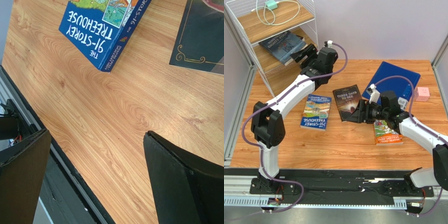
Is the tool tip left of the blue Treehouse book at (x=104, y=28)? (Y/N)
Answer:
Y.
